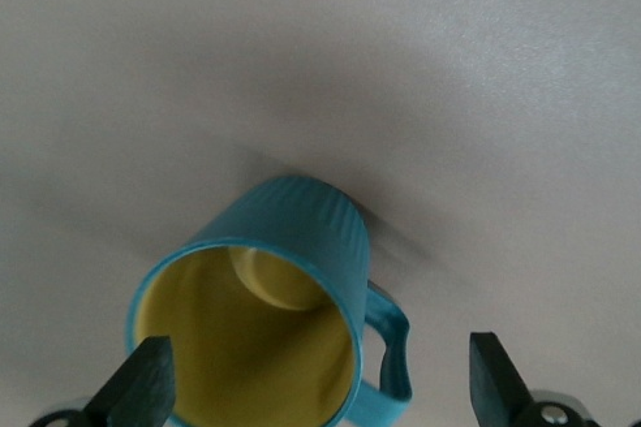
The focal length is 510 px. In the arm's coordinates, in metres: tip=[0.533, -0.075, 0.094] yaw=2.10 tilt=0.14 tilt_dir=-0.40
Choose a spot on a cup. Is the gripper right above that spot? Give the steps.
Cup: pixel (263, 303)
Spot straight below the gripper: (351, 241)
Gap right in the picture: about -0.045 m
Gap up in the picture: about -0.032 m
Picture right, in the arm's axes = (cos(yaw), sin(yaw)) = (cos(2.10), sin(2.10)) = (-0.505, 0.863)
Picture up, in the arm's axes = (-sin(yaw), cos(yaw)) = (-0.863, -0.505)
Move = gap right * picture right + gap up * picture up = -0.045 * (-0.505, 0.863) + (-0.032) * (-0.863, -0.505) = (0.050, -0.023) m
Target = tip + move = (0.533, -0.075) + (0.050, -0.023) = (0.583, -0.098) m
Length of the move = sqrt(0.050^2 + (-0.023)^2) = 0.055 m
Lined up (within 0.02 m)? 0.055 >= 0.02, so no
